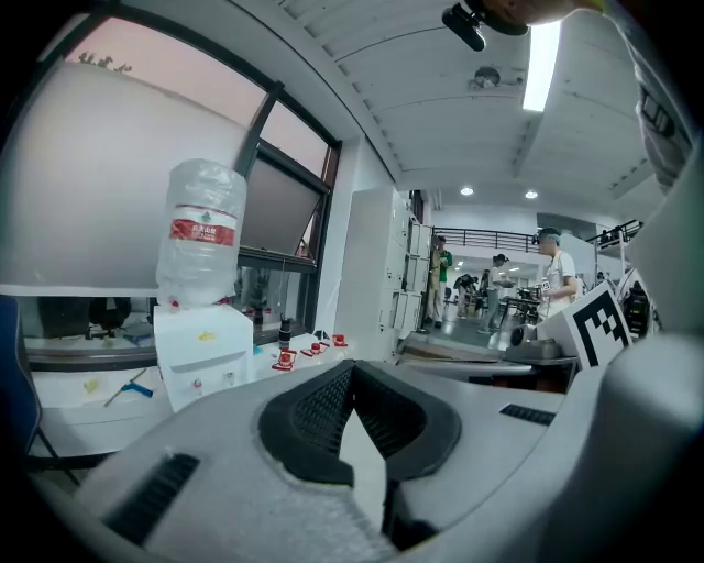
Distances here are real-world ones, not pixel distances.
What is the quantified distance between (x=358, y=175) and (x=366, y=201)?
0.429 metres

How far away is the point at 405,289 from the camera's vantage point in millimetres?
2022

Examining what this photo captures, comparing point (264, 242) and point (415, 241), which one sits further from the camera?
point (415, 241)

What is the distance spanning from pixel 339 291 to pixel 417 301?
90.6 centimetres

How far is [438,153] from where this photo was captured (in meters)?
1.922

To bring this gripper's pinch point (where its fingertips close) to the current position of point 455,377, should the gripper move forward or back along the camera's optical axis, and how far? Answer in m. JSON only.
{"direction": "back", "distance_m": 0.022}

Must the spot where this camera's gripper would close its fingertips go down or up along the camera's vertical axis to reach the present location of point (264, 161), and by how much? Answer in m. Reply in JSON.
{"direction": "up", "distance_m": 0.998}

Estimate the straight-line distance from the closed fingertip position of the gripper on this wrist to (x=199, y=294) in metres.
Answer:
0.553

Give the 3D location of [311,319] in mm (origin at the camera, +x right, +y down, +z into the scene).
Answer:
(-407, 407, 1662)

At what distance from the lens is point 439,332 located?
249.2 cm

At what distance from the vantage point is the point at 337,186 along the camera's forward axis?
5.437 ft

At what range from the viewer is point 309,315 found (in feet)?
5.506

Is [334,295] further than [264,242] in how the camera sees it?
Yes

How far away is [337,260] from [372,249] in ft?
1.216

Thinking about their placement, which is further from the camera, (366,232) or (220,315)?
(366,232)

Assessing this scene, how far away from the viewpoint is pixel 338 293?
1531 mm

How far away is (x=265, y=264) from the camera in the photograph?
1184mm

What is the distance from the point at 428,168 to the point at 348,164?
1615mm

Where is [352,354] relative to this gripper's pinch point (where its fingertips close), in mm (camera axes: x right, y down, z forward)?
(3, 582, 1231)

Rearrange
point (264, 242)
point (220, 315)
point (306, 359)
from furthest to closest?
1. point (264, 242)
2. point (306, 359)
3. point (220, 315)

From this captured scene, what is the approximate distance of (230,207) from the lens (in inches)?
16.67

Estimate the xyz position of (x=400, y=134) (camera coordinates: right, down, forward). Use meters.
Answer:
(0.658, -1.935, 1.738)

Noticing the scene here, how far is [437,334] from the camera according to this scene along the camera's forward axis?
2.389 meters

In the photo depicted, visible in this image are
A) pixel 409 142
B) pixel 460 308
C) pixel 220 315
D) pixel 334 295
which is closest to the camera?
pixel 220 315

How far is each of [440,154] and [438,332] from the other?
9.174 feet

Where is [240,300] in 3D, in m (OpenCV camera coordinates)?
(-0.961, 0.179, 1.280)

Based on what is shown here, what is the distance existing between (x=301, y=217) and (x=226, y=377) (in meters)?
1.458
